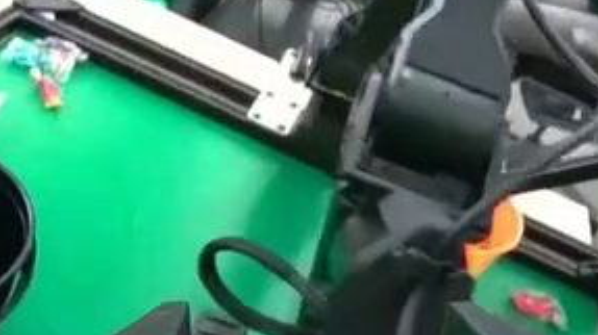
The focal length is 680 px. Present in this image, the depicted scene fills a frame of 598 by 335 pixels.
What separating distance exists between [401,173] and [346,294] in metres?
0.08

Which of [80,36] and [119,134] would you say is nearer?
[119,134]

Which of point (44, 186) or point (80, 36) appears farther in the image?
point (80, 36)

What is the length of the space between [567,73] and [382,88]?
1799 millimetres

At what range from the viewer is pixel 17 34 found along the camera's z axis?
0.75m

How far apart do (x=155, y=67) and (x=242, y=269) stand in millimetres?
294

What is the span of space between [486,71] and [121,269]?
0.34 metres

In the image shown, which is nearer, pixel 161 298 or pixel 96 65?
pixel 161 298

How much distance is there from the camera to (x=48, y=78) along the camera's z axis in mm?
698

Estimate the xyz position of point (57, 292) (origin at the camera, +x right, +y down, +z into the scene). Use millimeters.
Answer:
(-189, 97, 511)

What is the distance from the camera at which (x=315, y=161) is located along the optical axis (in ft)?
2.48

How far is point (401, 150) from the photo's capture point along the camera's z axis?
0.34 metres

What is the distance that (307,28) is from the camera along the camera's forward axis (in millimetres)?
2693

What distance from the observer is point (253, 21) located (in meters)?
2.53

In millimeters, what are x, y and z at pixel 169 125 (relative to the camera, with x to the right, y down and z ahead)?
(-138, -44, 718)

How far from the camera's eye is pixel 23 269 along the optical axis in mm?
397

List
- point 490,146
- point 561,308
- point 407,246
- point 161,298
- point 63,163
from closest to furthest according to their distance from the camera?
point 407,246 < point 490,146 < point 161,298 < point 63,163 < point 561,308

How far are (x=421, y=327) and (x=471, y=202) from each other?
0.08 m

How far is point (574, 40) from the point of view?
6.130ft

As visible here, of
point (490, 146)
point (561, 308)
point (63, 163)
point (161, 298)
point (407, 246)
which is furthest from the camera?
point (561, 308)

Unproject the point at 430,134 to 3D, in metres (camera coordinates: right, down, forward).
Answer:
(0.063, -0.016, 0.332)

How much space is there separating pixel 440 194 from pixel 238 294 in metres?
0.29

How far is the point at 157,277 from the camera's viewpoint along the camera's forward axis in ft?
1.83
